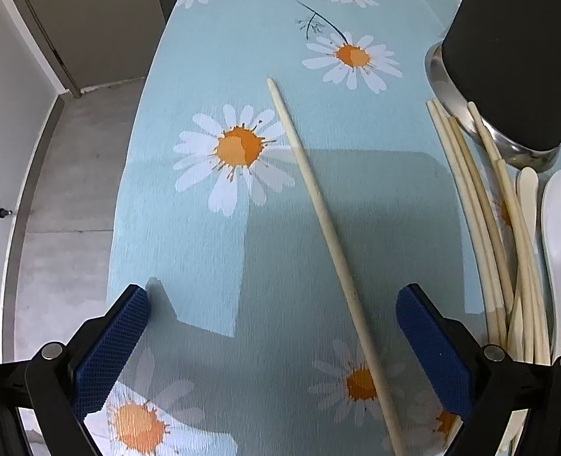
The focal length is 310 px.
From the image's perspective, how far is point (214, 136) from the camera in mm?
141

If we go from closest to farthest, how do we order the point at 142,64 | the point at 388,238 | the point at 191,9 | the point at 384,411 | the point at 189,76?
the point at 384,411 < the point at 388,238 < the point at 189,76 < the point at 191,9 < the point at 142,64

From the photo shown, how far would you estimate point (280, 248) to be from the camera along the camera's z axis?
12.3 centimetres

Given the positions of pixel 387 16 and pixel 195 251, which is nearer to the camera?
pixel 195 251

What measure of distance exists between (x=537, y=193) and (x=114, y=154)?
137.1 centimetres

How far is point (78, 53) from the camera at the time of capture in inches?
40.73

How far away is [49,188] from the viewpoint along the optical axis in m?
1.094

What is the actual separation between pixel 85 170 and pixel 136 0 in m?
0.758

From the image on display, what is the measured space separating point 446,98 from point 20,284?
4.824 ft

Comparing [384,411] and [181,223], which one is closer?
[384,411]

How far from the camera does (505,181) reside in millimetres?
119

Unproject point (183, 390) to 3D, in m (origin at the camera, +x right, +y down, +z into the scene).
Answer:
(-0.036, 0.063, 0.102)

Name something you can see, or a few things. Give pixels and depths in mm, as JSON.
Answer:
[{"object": "lone chopstick", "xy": [335, 254], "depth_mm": 122}, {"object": "daisy cloth", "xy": [248, 20], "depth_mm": 178}]

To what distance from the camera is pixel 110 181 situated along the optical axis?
110.9 centimetres

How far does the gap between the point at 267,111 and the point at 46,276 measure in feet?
4.156

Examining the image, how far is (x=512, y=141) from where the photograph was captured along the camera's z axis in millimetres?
133

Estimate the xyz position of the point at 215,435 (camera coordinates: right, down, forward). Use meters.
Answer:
(-0.024, 0.080, 0.096)

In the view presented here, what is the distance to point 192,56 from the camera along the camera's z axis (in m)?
0.163
